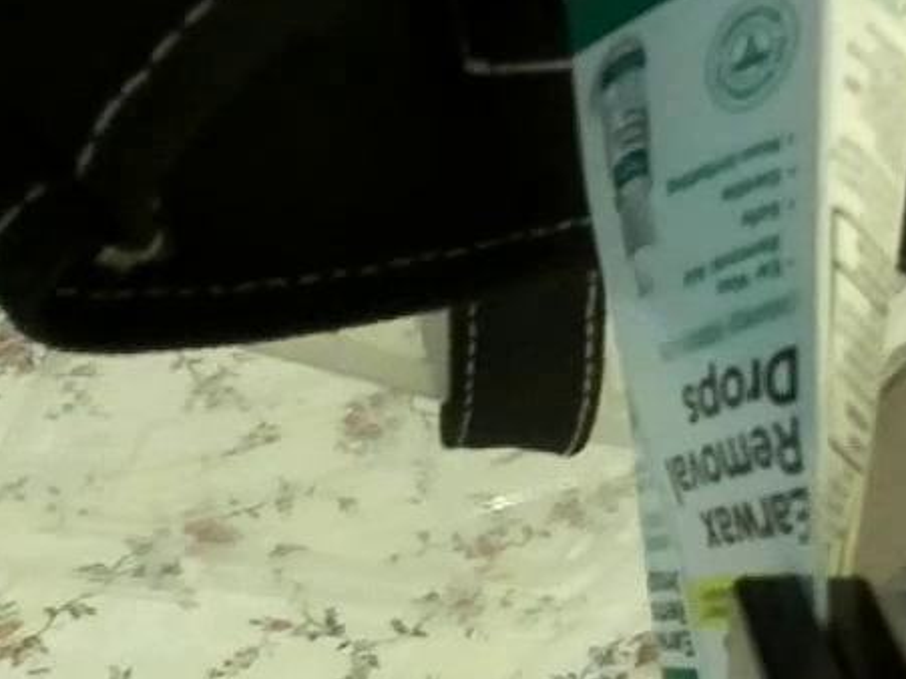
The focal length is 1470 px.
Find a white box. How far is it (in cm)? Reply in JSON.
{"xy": [732, 228], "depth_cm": 16.6}
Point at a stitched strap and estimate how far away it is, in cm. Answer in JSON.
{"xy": [523, 366], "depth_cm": 30.3}
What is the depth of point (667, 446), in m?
0.176
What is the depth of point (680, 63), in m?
0.170
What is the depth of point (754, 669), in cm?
15.0
